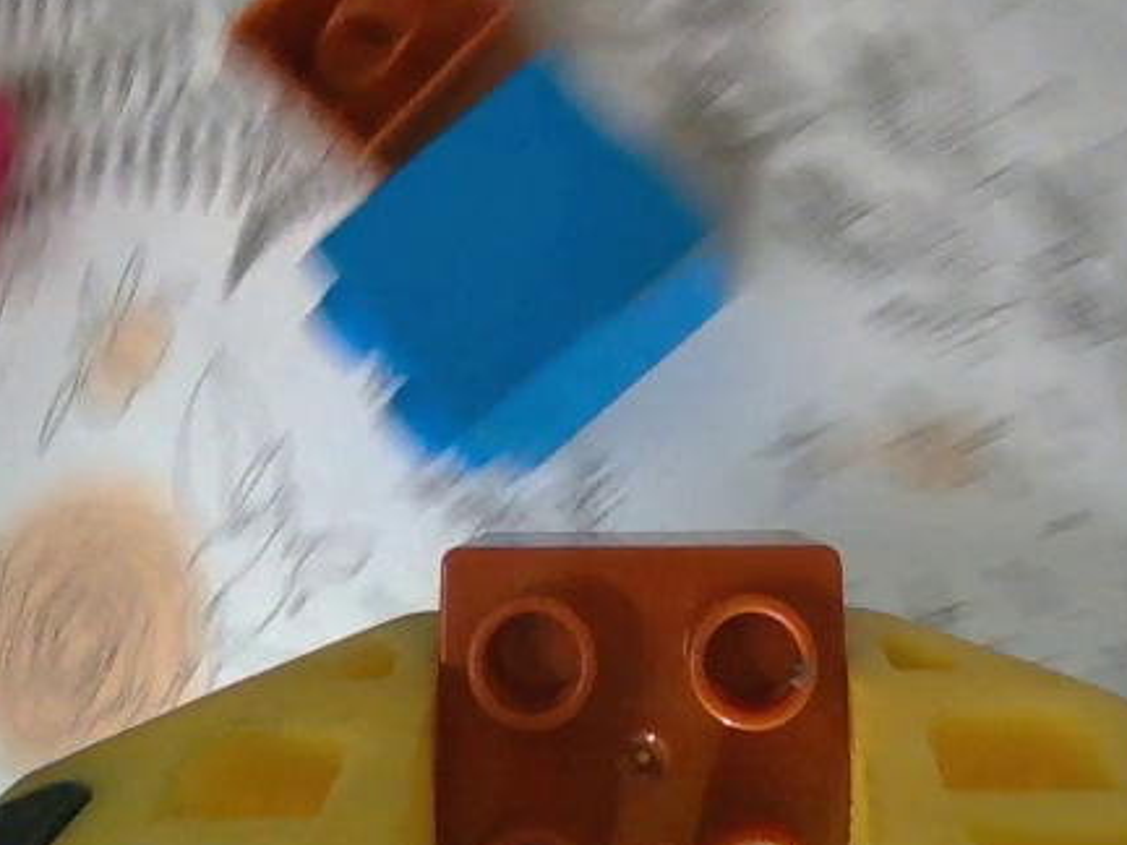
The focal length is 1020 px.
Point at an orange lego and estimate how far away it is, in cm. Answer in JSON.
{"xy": [645, 689], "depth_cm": 7.5}
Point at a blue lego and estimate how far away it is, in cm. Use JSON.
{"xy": [528, 267], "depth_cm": 11.7}
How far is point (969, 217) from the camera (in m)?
0.14
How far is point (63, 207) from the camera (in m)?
0.17
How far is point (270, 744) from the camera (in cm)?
7.1
